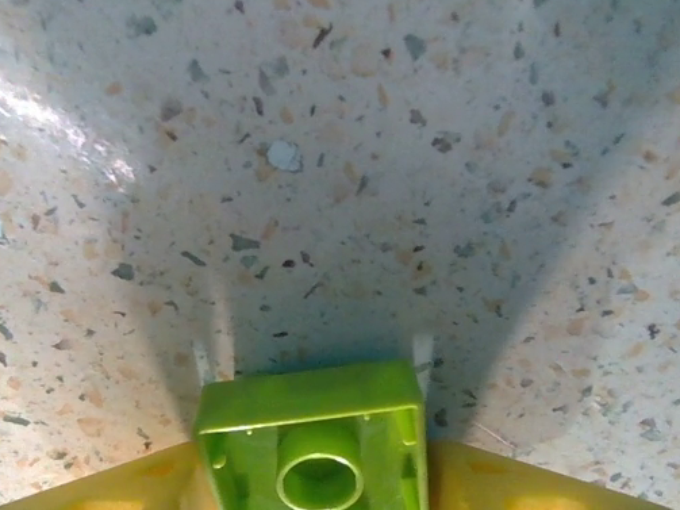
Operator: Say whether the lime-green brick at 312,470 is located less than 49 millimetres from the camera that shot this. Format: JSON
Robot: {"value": false}
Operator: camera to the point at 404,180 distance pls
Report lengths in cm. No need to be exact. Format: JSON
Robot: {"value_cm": 7}
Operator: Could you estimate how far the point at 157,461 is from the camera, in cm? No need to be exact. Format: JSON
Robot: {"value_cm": 8}
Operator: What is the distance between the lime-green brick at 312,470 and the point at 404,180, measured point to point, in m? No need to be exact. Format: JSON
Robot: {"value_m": 0.05}
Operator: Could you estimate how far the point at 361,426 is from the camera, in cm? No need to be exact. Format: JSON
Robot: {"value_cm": 8}
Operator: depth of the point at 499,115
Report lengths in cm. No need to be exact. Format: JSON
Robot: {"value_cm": 7}
